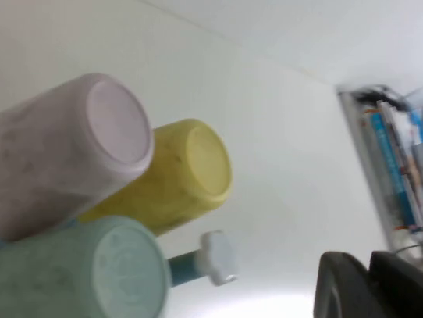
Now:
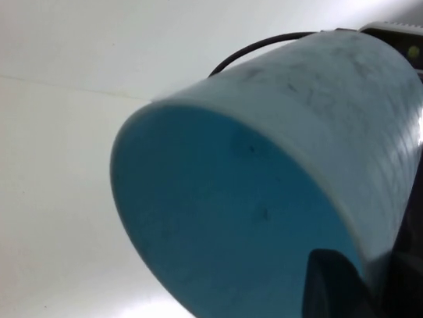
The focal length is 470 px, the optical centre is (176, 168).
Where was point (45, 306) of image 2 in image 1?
[225, 234]
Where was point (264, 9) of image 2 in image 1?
out of view
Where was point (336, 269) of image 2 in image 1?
on the gripper
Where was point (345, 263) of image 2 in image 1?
on the gripper
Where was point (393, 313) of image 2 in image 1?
on the gripper
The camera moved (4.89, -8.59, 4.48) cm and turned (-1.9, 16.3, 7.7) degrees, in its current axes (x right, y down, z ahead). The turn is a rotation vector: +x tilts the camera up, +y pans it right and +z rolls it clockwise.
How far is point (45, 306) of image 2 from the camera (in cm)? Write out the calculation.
Same point in image 1: (225, 234)
Lens distortion: small
With the camera's turn undone = (225, 234) rotated by (1.9, -16.3, -7.7) degrees = (98, 220)
Parallax in y = 220 − 306 = -86 px
Pixels from centre = 220 − 168 = 52 px
Depth = (focal length × move down − pixels from centre × move ahead) ÷ parallax = (470 × (-8.59) − 52 × 4.48) ÷ (-86) = (-4037.3 − 232.96) ÷ (-86) = -4270.26 ÷ (-86) = 49.7 cm
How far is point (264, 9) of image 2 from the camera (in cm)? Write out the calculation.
Same point in image 1: out of view, so can't triangulate
Depth ≈ 69.9 cm
